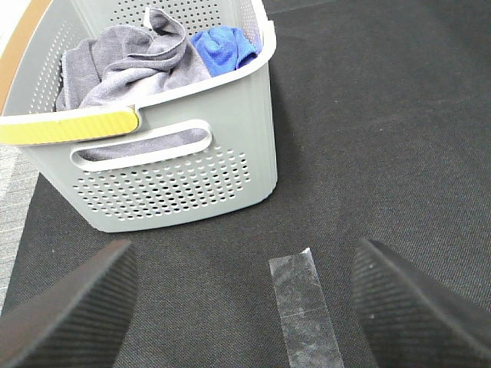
### Does the hand's line of travel pass the grey perforated plastic basket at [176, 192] at a distance of 5 centimeters or less? (Y/N)
N

### Is the bright blue cloth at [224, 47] within 2.9 centimeters of the gripper's line of approach? (Y/N)
N

### Determine the vertical component, in the gripper camera image, of the slate-grey terry towel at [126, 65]'s offset from the gripper's pointing line. Reply in plain English.
The slate-grey terry towel is 2.2 centimeters up.

### You're trying to reach the slate-grey terry towel. Move left or right? Reply in plain English.
It's left for the slate-grey terry towel.

### Looking down the gripper's axis, how far ahead of the tips is the slate-grey terry towel? Reply in plain English.
Looks like 39.8 centimeters.

